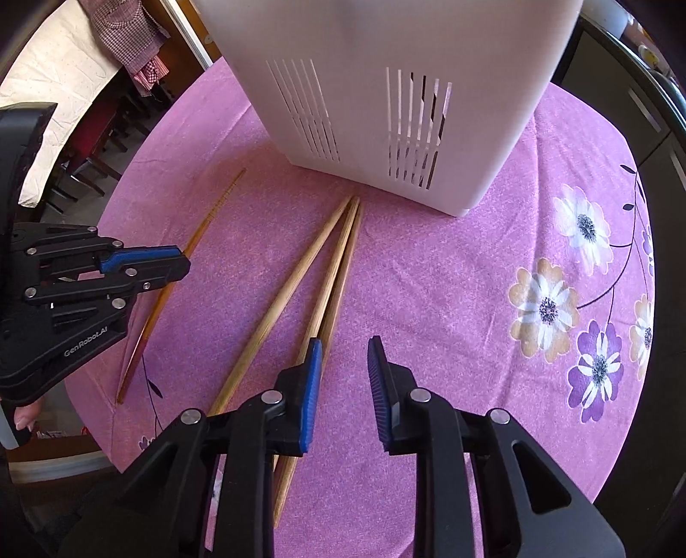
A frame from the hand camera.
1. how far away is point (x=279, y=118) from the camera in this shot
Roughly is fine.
Along the camera's viewing axis, point (x=279, y=118) is 12 cm out.
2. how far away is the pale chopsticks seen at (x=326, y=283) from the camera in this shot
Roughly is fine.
Along the camera's viewing axis, the pale chopsticks seen at (x=326, y=283) is 15 cm out.
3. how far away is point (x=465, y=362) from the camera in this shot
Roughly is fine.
Along the camera's viewing axis, point (x=465, y=362) is 13 cm out.
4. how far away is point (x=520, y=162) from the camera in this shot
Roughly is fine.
Along the camera's viewing axis, point (x=520, y=162) is 15 cm out.
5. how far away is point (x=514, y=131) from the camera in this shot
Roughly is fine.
Along the camera's viewing axis, point (x=514, y=131) is 7 cm out.
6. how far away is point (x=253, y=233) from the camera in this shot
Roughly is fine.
Along the camera's viewing axis, point (x=253, y=233) is 17 cm out.
